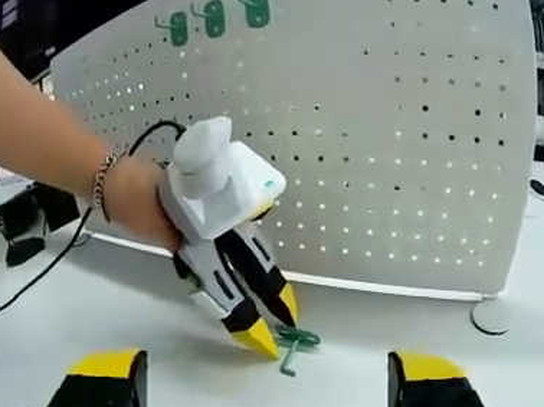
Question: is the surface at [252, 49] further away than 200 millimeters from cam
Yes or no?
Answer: Yes.

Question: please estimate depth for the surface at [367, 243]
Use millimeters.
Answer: 316 millimeters.

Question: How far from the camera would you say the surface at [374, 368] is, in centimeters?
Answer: 22.9 centimeters.

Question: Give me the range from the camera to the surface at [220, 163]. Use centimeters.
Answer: 18.7 centimeters.

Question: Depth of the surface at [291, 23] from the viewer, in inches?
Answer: 10.2 inches.

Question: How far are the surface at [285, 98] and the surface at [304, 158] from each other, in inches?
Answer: 2.6 inches.

